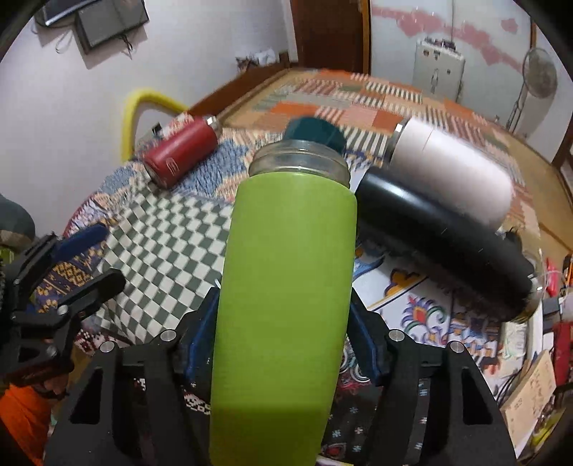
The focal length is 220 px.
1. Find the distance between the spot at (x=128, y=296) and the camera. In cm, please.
19.2 cm.
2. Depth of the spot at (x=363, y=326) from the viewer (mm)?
81 mm.
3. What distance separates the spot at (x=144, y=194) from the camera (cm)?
26.8 cm.
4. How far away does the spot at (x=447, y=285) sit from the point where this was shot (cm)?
15.6 cm.
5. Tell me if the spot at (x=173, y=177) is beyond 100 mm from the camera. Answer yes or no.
Yes.
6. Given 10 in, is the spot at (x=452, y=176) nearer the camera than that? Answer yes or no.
Yes.
